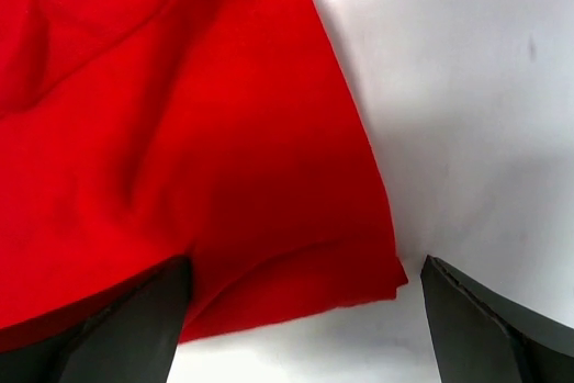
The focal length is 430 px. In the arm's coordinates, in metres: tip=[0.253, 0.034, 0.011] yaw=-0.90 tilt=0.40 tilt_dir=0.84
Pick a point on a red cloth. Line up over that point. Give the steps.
Red cloth: at (165, 113)
Going straight down, the gripper lands at: (307, 267)
Gap right in the picture ≈ -0.042 m
Gap up in the picture ≈ 0.052 m
Picture right, in the arm's axes = (cos(yaw), sin(yaw)) = (cos(-0.90), sin(-0.90)) = (0.622, -0.783)
Picture up, in the arm's axes = (-sin(yaw), cos(yaw)) = (0.783, 0.622)
Move = gap right × picture right + gap up × picture up = -0.042 × (0.622, -0.783) + 0.052 × (0.783, 0.622) = (0.015, 0.065) m
New position = tip + move = (0.253, 0.034) + (0.015, 0.065) = (0.268, 0.099) m
Length of the move = √(0.015² + 0.065²) = 0.067 m
Lined up before moving (within 0.02 m)? 0.067 ≥ 0.02, so no
